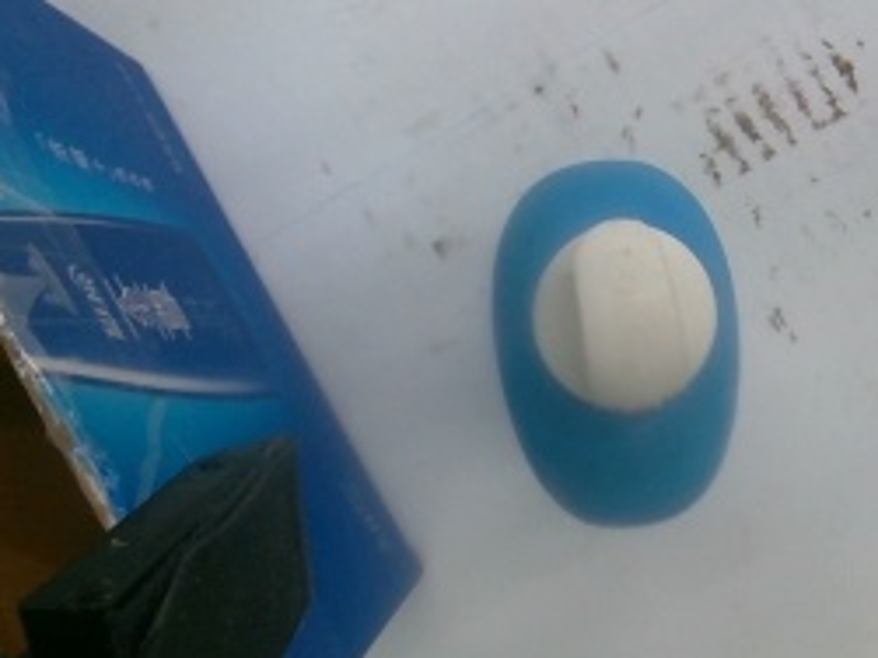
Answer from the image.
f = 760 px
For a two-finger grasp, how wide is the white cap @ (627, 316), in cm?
3.2 cm.
